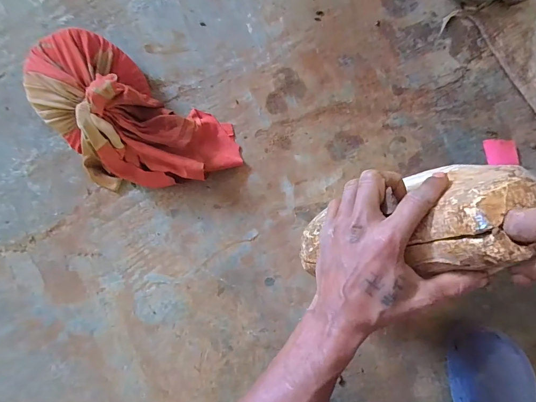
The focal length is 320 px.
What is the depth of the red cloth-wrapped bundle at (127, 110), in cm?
45.8
